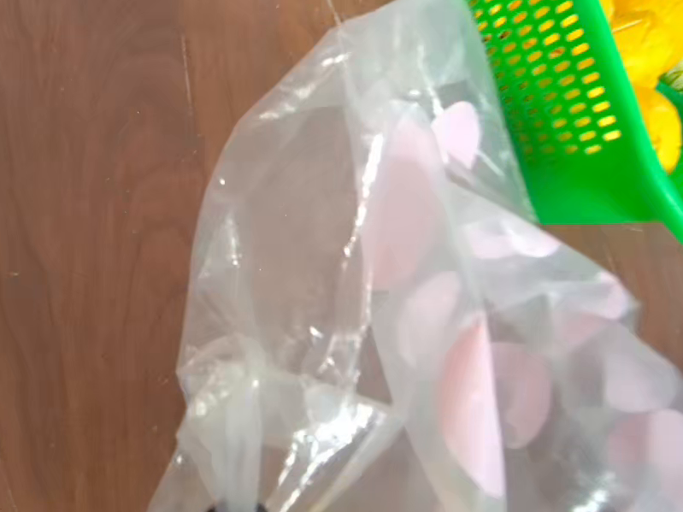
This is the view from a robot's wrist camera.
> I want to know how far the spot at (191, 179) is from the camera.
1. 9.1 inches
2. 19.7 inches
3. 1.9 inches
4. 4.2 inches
1
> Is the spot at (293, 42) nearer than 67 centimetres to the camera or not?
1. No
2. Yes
2
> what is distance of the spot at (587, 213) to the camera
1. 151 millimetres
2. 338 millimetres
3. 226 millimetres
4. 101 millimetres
2
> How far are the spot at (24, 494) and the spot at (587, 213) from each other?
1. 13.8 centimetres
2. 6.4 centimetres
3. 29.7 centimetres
3
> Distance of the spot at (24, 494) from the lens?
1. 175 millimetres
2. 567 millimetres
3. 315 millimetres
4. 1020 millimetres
1
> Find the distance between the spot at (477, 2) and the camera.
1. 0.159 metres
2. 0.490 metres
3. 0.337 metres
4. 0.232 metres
3
